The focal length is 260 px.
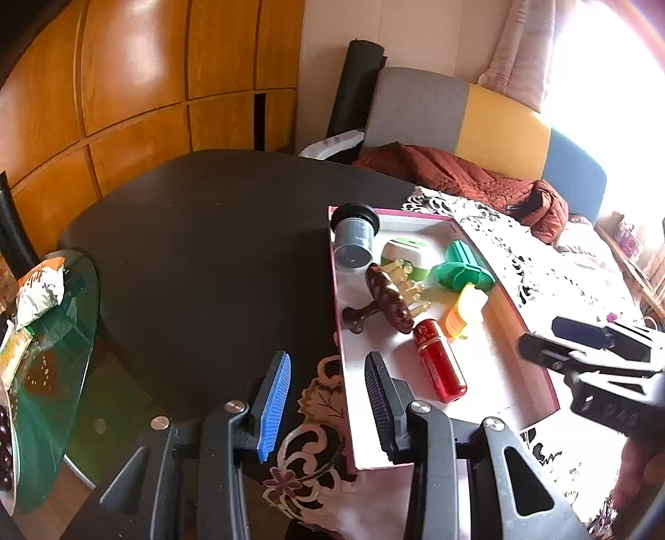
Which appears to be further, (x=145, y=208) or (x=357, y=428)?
(x=145, y=208)

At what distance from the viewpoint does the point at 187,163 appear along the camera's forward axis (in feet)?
1.78

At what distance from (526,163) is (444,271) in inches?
36.02

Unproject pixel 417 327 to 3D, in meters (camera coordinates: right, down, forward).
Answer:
(0.076, 0.031, 0.205)

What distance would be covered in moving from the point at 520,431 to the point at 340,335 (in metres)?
0.18

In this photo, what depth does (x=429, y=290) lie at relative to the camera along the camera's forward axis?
263mm

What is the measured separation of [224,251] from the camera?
0.961 feet

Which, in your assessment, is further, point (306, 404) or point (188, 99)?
point (188, 99)

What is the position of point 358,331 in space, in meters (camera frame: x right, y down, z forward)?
(0.026, 0.034, 0.209)

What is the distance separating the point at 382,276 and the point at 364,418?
4.15 inches

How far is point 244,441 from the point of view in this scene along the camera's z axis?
0.06 meters

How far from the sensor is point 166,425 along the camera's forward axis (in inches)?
2.48

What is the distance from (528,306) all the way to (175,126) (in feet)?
3.38

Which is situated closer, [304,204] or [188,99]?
[304,204]

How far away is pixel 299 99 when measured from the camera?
1.15 meters

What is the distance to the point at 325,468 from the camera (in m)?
0.14

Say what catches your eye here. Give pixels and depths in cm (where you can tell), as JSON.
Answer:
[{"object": "red capsule", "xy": [441, 362], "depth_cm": 17.9}, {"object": "black cap", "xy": [353, 241], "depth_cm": 25.1}, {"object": "pink-rimmed box", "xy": [509, 367], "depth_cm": 19.6}, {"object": "green-and-white case", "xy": [405, 256]}]

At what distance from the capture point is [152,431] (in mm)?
59
